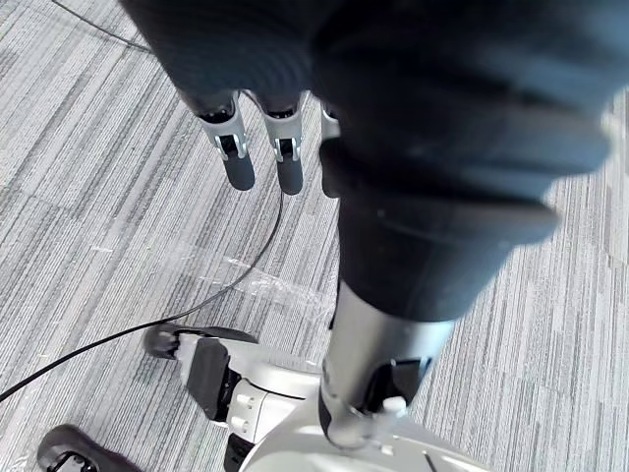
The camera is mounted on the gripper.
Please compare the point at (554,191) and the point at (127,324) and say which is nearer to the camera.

The point at (127,324).

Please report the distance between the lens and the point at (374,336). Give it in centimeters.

8.8 centimetres.

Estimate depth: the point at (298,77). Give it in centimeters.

6.2 centimetres.

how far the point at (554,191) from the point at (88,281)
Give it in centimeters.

131.1 centimetres.

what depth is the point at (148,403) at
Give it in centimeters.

52.5 centimetres.

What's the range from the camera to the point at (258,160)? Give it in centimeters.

65.0 centimetres.

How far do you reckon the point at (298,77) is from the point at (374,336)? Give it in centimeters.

7.0 centimetres.

